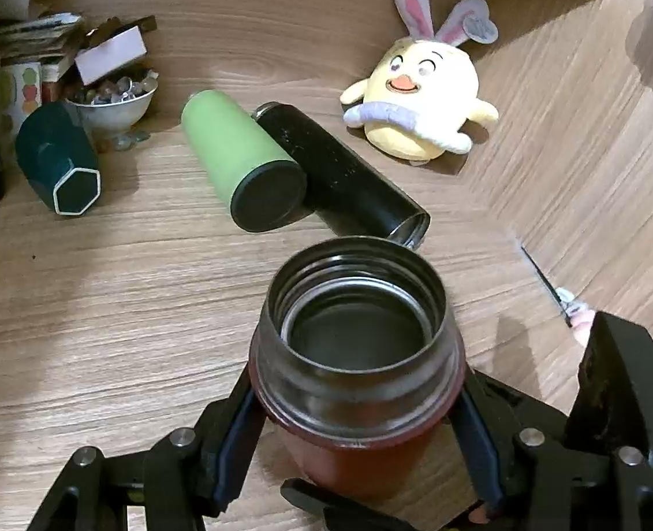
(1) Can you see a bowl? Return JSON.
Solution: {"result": true}
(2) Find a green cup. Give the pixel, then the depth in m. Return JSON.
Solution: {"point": [249, 164], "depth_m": 0.247}
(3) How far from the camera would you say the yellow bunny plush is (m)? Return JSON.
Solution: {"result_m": 0.396}
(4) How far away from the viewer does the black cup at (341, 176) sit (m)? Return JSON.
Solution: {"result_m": 0.281}
